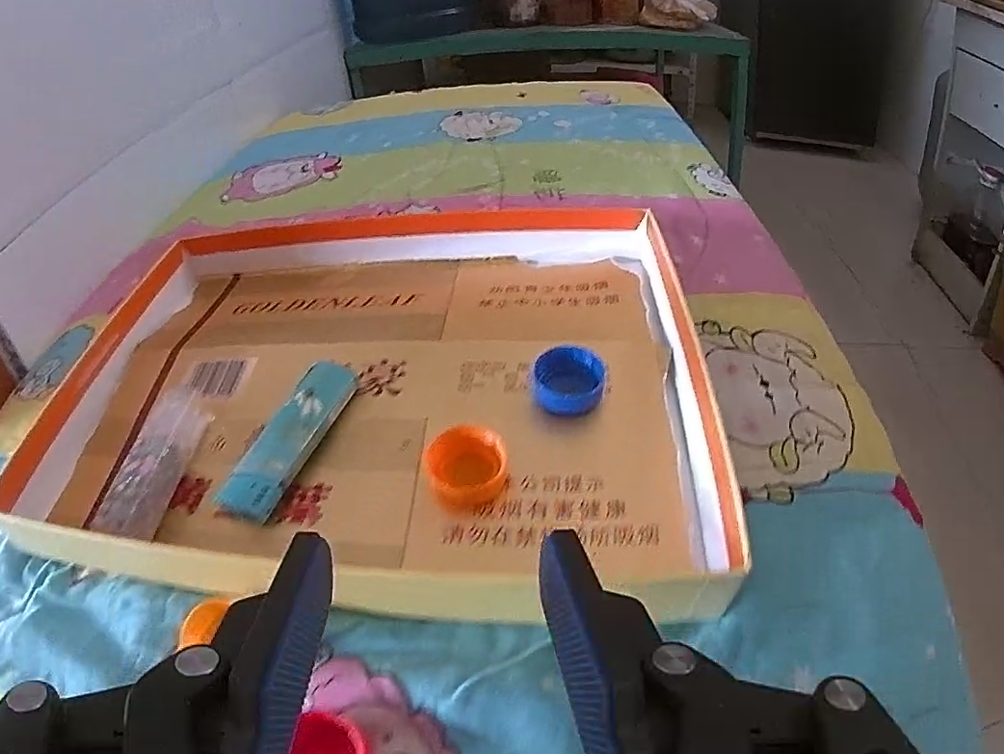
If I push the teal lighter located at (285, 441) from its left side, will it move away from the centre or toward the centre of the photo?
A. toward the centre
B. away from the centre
A
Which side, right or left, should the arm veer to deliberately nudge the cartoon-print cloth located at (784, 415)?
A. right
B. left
A
